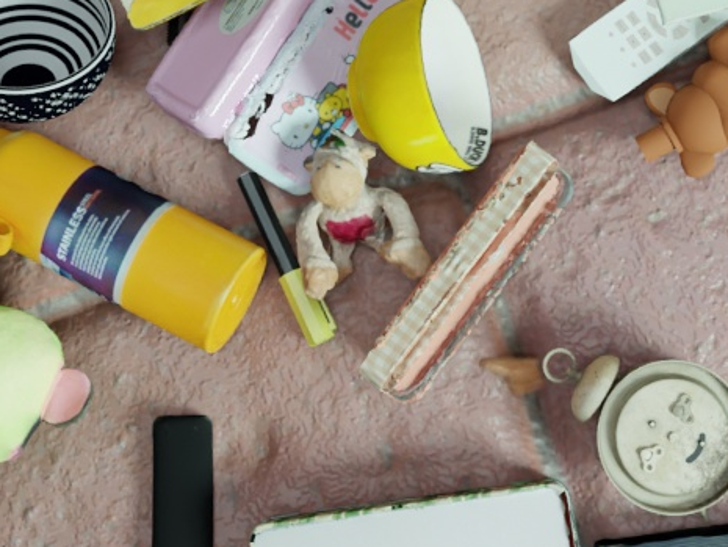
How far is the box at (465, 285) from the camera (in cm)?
91.9
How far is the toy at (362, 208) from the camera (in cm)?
92.9
